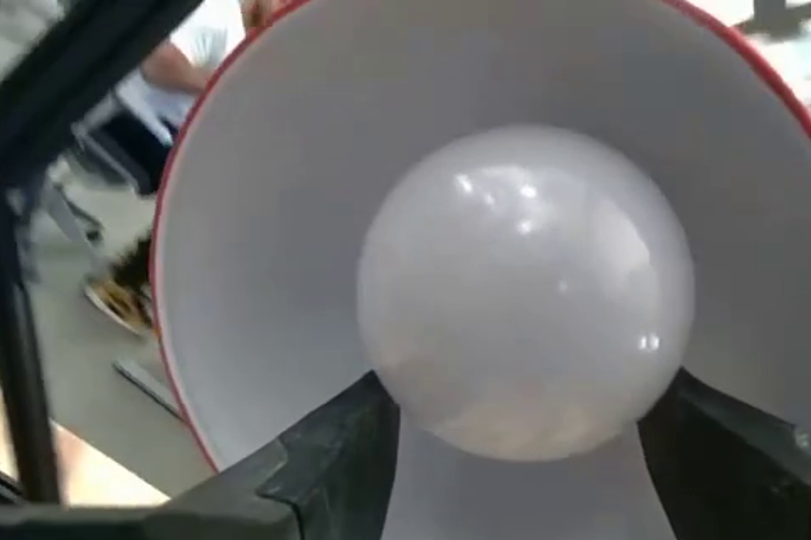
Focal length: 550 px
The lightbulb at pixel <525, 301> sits 3 cm from the gripper's fingertips.
